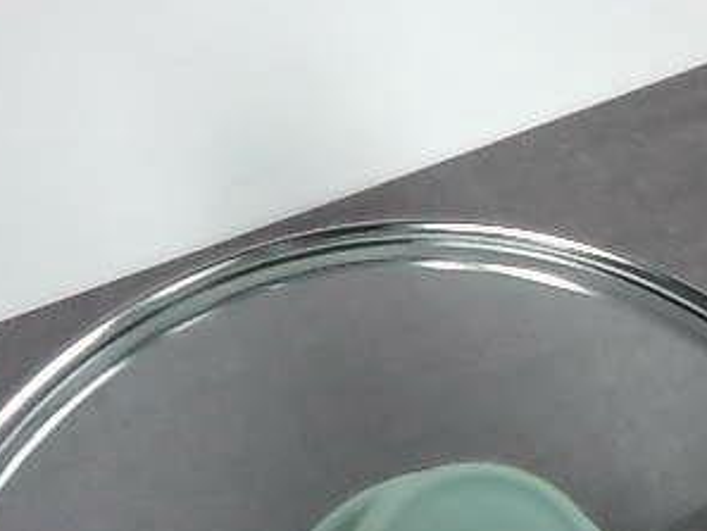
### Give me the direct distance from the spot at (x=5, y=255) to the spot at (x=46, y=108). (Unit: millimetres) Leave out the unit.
95

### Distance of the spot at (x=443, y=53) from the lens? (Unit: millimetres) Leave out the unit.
579

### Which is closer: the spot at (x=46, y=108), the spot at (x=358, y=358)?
spot at (x=358, y=358)

